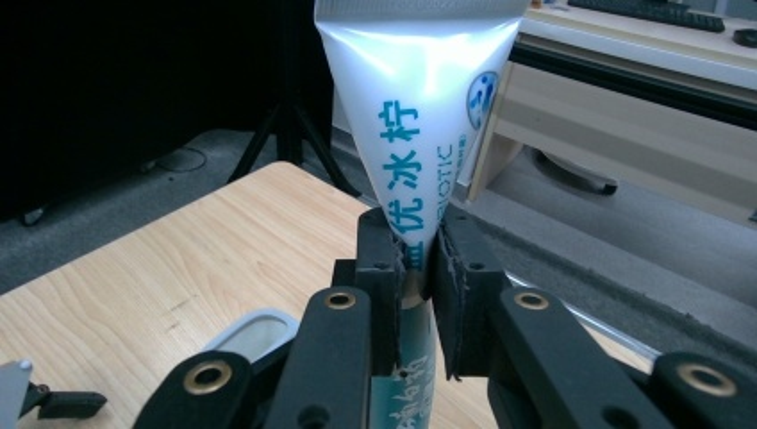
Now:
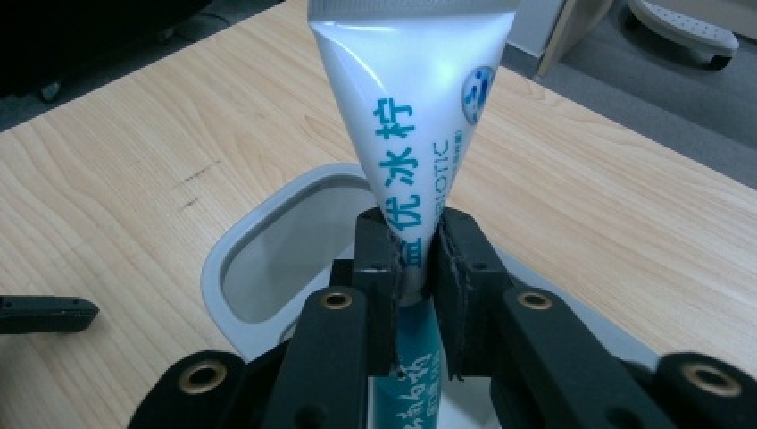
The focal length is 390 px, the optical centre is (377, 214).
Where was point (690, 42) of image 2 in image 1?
[586, 174]
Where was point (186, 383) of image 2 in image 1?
on the gripper
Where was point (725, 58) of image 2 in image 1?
[613, 186]
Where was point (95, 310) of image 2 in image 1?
[104, 401]
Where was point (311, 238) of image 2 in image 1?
[250, 349]
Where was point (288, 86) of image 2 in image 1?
[247, 239]
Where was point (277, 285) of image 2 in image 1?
hidden
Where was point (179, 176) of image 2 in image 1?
[166, 306]
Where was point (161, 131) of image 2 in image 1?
[155, 274]
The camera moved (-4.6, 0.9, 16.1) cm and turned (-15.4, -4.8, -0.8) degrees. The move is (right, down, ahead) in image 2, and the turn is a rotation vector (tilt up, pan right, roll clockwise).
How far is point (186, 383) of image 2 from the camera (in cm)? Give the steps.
Same point in image 1: it moves with the camera, so can't triangulate
Depth ≈ 5.6 cm
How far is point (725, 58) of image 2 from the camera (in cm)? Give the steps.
Same point in image 1: (613, 186)
Lens distortion: small
Corrected for the turn = (613, 186) rotated by (15.4, 4.8, 0.8) degrees = (677, 75)
Disparity in x = 677 − 725 = -48 px
Pixels from centre = 677 − 377 = 300 px
Depth = (focal length × move right − pixels from centre × move ahead) / disparity = (390 × (-4.6) − 300 × 16.1) / (-48) = (-1794 − 4830) / (-48) = -6624 / (-48) = 138.0 cm
